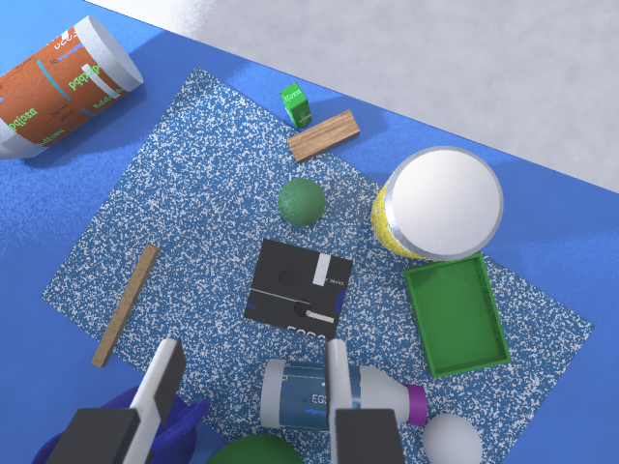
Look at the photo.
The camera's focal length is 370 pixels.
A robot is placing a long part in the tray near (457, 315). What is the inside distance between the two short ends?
0.090 m
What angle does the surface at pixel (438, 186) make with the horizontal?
0 deg
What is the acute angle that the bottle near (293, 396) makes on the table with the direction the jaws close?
3 deg
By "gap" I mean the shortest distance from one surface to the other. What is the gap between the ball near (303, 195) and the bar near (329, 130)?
0.020 m
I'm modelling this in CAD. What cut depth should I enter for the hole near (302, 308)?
0.005 m
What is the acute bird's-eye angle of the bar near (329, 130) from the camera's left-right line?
25 deg
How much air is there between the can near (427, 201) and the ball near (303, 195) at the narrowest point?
0.042 m
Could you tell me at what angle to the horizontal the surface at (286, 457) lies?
81 deg
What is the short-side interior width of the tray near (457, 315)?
0.061 m
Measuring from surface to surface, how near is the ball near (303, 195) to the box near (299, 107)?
0.052 m
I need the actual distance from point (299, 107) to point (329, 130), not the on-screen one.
0.042 m
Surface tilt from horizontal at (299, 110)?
89 deg
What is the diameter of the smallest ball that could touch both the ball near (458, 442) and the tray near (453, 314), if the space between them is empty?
0.029 m
